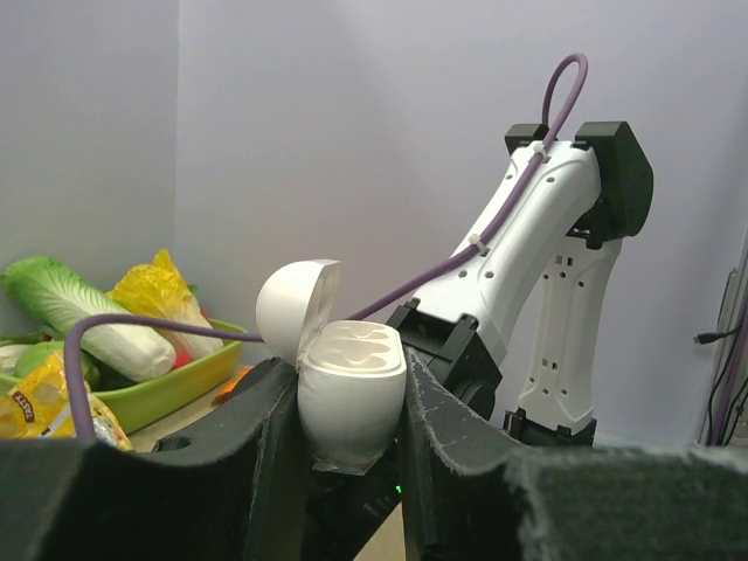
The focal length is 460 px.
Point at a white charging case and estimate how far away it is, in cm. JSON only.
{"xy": [348, 362], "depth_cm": 11.0}
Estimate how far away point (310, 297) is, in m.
0.11
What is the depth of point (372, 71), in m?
0.78
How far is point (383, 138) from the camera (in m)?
0.79
